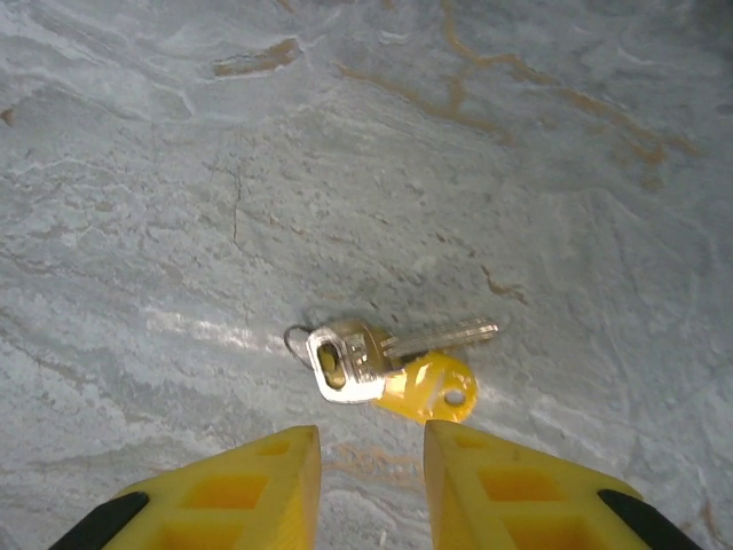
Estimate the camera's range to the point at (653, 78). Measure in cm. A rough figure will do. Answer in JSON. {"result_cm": 11}
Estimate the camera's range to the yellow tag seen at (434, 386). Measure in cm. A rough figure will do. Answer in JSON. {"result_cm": 13}
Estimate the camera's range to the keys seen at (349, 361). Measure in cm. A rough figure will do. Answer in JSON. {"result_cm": 13}
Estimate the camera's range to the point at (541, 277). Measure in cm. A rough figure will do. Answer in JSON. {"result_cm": 12}
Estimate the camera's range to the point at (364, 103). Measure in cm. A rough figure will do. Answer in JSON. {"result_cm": 12}
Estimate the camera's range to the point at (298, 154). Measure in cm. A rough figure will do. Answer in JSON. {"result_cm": 12}
